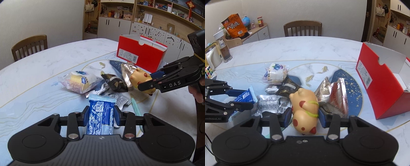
[INFO] the dark brown packet at x=114, y=82 depth estimate: 22.9 centimetres
[INFO] the spot at x=75, y=28 camera depth: 116.9 centimetres
[INFO] 3D dist the dark brown packet at x=114, y=82 to the bread packet at x=79, y=82: 8.2 centimetres
[INFO] depth order the green pen at x=136, y=106 vs the blue snack packet at x=100, y=120 - farther: The green pen
[INFO] greater camera distance (the spot at x=135, y=79, the spot at x=107, y=10): The spot at x=107, y=10
[INFO] the bread packet at x=79, y=82 observed depth: 21.4 centimetres
[INFO] sensor-to-spot at x=76, y=75 distance: 22.5 centimetres
[INFO] the spot at x=108, y=27 distance from lens: 224.5 centimetres
